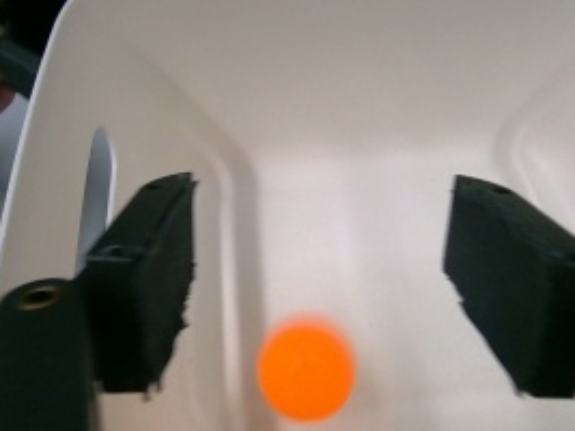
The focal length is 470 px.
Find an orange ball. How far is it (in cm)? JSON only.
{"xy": [304, 365], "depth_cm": 21.8}
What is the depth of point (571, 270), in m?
0.068
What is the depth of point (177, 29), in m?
0.210
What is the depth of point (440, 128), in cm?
29.2
